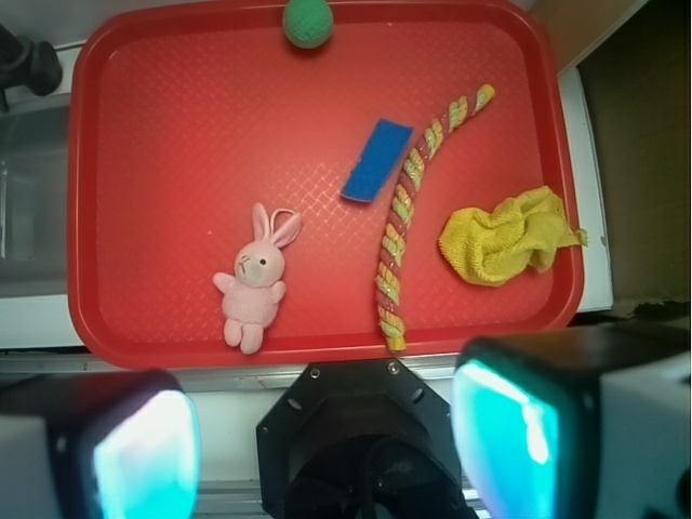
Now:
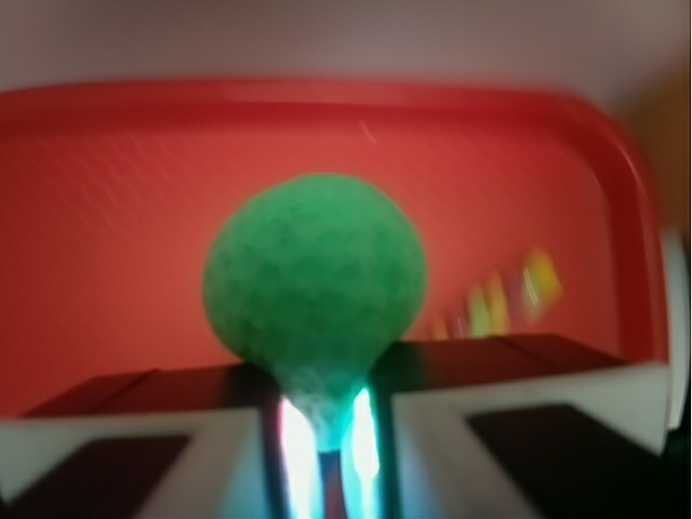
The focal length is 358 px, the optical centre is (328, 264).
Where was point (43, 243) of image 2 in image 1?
[207, 94]
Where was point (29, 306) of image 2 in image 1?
[201, 126]
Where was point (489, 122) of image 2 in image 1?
[445, 24]
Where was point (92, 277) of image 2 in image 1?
[236, 109]
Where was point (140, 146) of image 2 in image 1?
[257, 42]
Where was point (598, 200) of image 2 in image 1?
[510, 64]
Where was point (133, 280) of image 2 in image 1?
[259, 110]
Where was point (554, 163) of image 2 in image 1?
[483, 45]
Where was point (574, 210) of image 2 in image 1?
[495, 69]
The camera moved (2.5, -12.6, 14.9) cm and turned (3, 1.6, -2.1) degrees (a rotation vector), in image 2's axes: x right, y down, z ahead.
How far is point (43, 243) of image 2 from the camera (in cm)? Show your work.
Match in image 1: (207, 94)
Lens distortion: too large to triangulate
Estimated depth ~ 15.8 cm
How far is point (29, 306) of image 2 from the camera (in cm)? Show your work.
Match in image 1: (201, 126)
Lens distortion: too large to triangulate
Estimated depth ~ 15.4 cm
